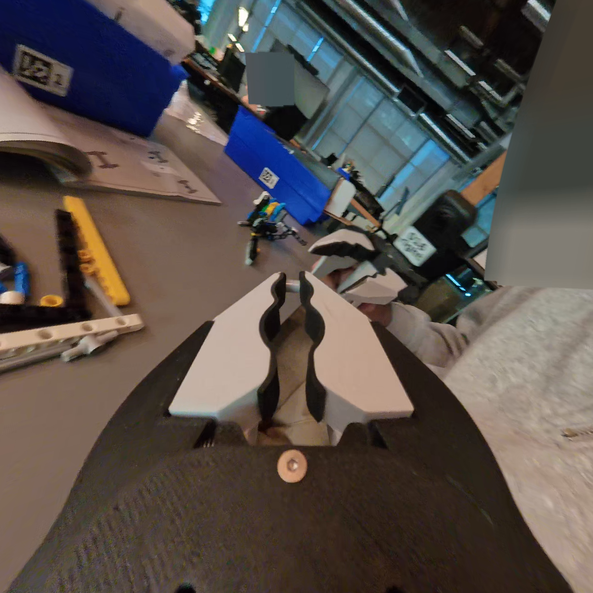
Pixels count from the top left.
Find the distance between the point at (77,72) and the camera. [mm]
Roughly 250 millimetres.
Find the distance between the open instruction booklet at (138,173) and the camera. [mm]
Roughly 274 millimetres.
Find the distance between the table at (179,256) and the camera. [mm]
Roughly 229 millimetres.
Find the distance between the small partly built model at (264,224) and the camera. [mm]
Roughly 374 millimetres.
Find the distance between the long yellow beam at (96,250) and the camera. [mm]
Roughly 166 millimetres.
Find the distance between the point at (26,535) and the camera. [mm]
Roughly 82 millimetres.
